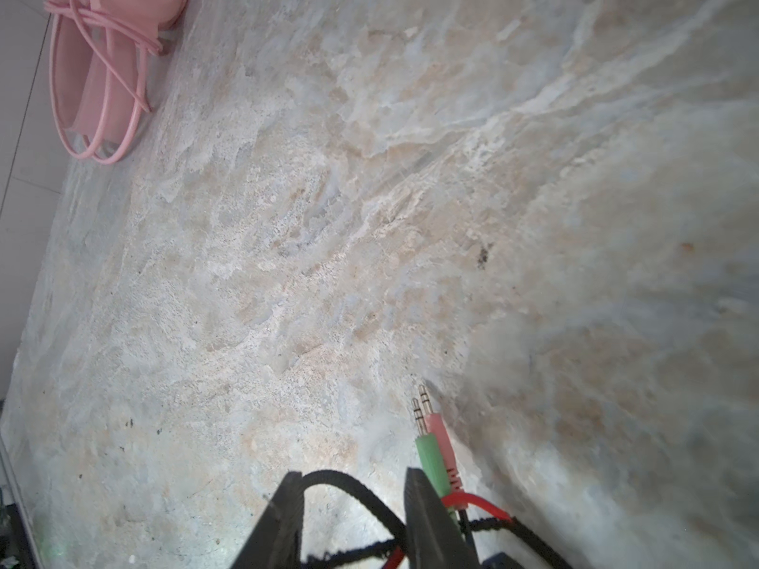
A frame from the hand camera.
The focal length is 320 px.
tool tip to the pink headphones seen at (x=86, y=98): 39.6 centimetres
